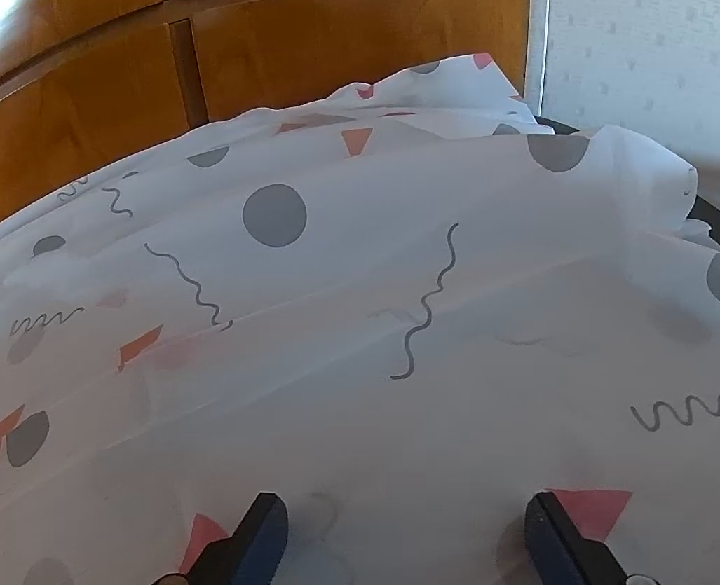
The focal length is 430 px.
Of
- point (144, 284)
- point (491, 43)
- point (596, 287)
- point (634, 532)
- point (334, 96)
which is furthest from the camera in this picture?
point (491, 43)

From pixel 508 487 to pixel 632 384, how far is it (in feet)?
0.222

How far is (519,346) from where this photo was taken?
0.510 ft

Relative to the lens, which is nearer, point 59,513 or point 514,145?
point 59,513

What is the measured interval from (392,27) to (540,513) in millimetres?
457

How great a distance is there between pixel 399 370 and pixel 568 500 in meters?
0.074

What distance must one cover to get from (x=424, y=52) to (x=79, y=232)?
379 millimetres

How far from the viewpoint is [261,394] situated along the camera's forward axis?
5.91 inches

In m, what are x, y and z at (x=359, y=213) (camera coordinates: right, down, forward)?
(-0.001, -0.036, 0.195)

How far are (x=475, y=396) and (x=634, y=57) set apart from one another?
42.7cm

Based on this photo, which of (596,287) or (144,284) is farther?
(144,284)

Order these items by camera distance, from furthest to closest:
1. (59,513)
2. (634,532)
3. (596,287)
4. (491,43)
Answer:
(491,43) → (596,287) → (59,513) → (634,532)

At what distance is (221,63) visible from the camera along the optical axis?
356 mm

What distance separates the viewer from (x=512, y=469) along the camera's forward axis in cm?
11.6

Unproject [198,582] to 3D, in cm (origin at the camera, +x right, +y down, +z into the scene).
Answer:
(-3.4, 5.4, 6.6)

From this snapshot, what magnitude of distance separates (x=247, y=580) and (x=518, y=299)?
14.8cm

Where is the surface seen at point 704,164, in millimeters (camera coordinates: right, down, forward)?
(319, -146, 305)

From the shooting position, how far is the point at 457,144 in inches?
7.38

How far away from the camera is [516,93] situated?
0.346m

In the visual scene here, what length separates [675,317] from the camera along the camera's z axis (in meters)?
0.160

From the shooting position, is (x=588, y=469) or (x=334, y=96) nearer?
(x=588, y=469)

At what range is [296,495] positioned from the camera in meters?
0.118

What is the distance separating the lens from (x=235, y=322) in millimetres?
184
